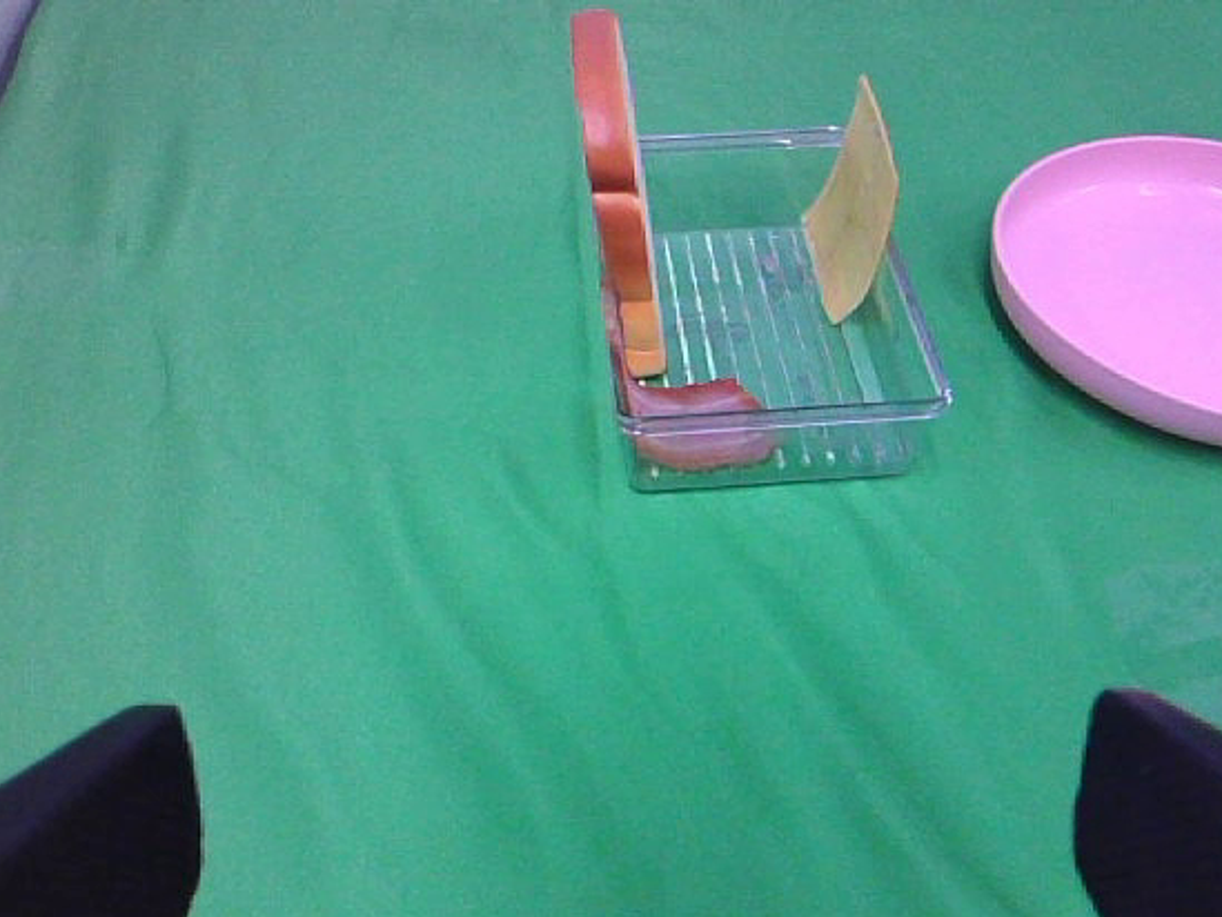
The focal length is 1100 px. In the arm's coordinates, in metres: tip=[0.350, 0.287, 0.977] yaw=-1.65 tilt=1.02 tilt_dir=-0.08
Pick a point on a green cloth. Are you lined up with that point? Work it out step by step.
Green cloth: pixel (593, 773)
Spot straight below the gripper: below the picture
Error right in the picture ≈ -0.008 m
Error up in the picture ≈ 0.106 m
Picture right, in the arm's axes = (cos(yaw), sin(yaw)) = (cos(-1.65), sin(-1.65)) = (-0.079, -0.997)
Picture up, in the arm's axes = (-sin(yaw), cos(yaw)) = (0.997, -0.079)
Move = error right * picture right + error up * picture up = -0.008 * (-0.079, -0.997) + 0.106 * (0.997, -0.079) = (0.106, 0.000) m
New position = tip + move = (0.350, 0.287) + (0.106, 0.000) = (0.456, 0.287) m
Length of the move = sqrt(0.106^2 + 0.000^2) = 0.106 m
Lined up (within 0.02 m)? 0.106 >= 0.02, so no
